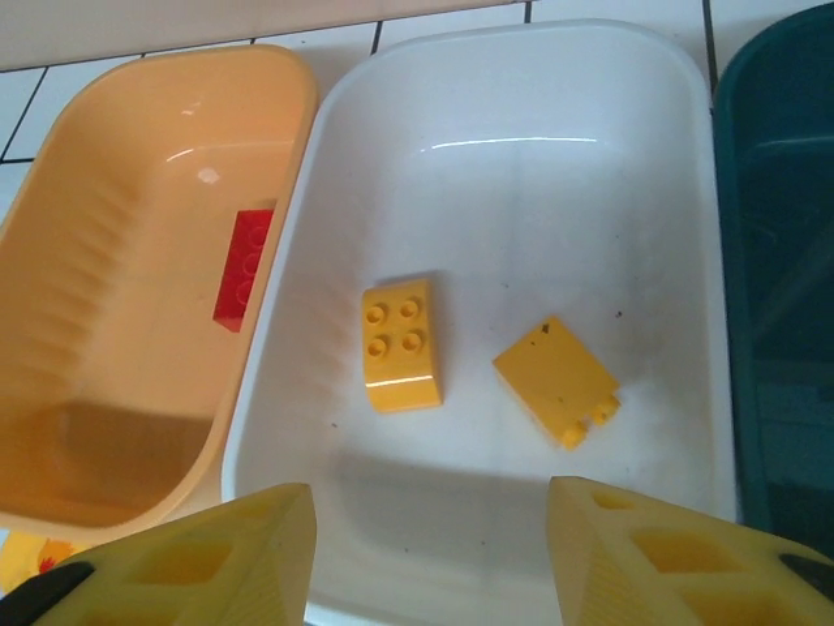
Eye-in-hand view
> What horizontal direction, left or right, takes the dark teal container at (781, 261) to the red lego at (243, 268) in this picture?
left
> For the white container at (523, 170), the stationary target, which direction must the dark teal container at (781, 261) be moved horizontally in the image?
left
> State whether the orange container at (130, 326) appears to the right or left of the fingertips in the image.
left
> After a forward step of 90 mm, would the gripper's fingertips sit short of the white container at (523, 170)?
yes
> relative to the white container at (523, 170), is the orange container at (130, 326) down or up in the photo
down
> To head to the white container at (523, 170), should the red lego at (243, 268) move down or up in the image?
up
